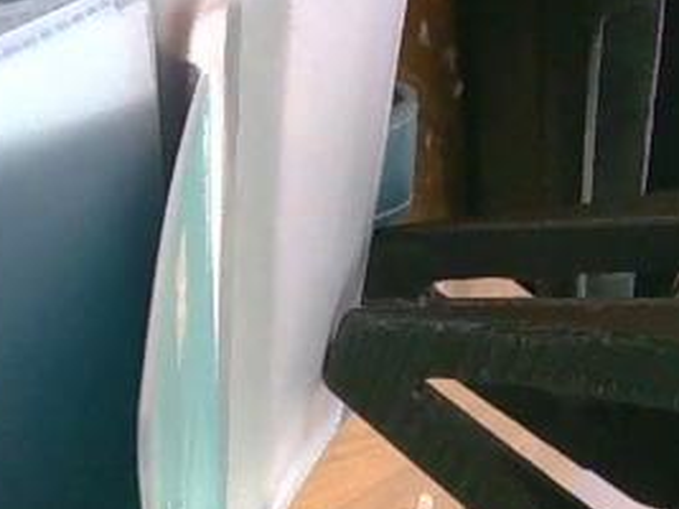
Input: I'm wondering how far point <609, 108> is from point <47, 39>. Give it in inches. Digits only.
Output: 6.6
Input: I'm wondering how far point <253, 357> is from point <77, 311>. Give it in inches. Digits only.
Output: 1.6
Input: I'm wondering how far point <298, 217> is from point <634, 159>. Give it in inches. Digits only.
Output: 5.2
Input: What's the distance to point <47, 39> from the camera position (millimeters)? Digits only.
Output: 81
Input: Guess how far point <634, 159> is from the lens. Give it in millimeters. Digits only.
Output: 243
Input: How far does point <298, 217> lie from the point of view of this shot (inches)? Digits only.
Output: 5.3
